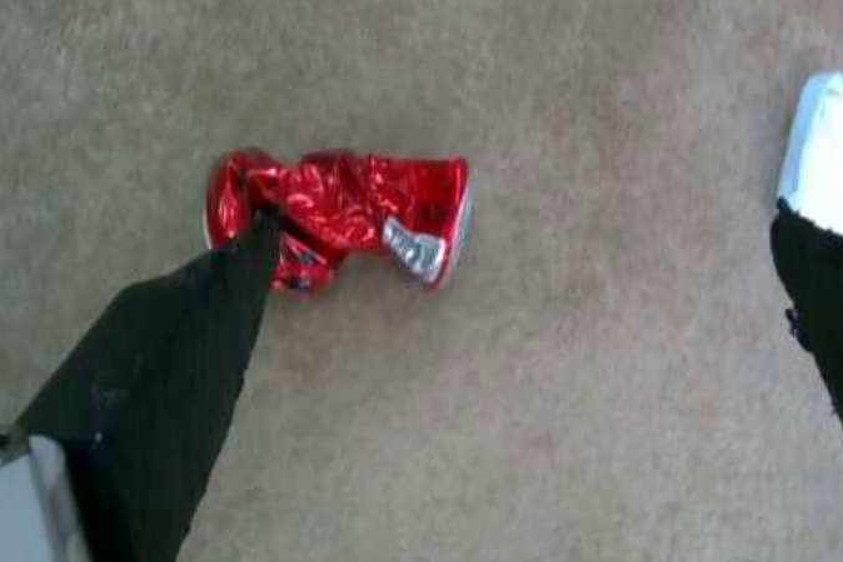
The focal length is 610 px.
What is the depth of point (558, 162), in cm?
35.1
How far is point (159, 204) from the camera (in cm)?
32.1
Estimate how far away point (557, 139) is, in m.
0.354
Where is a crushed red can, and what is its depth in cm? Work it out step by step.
Position in the image: (343, 203)
Edge pixels: (205, 216), (468, 226)
Apparent size = √((468 − 205)² + (226 − 216)²) = 263 px
Real size ≈ 11.9 cm
Distance from the camera = focal length × real size ÷ apparent size = 610 × 11.9 ÷ 263 = 27.6 cm
